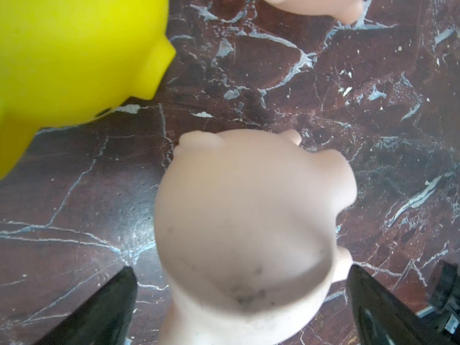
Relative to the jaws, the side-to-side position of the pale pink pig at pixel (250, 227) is 0.4 cm right.
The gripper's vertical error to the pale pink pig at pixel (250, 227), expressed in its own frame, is 2.7 cm up.
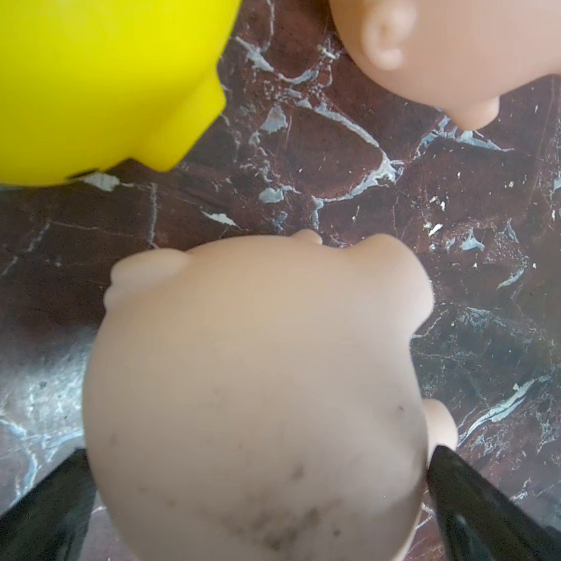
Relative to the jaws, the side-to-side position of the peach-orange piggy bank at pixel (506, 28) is 7.4 cm right.
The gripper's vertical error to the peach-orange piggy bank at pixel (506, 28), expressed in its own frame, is 10.4 cm up.
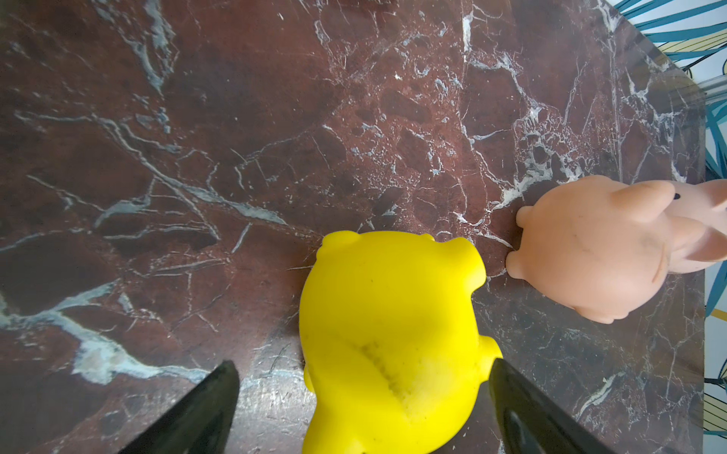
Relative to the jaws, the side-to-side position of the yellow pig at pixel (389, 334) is 1.3 cm right.
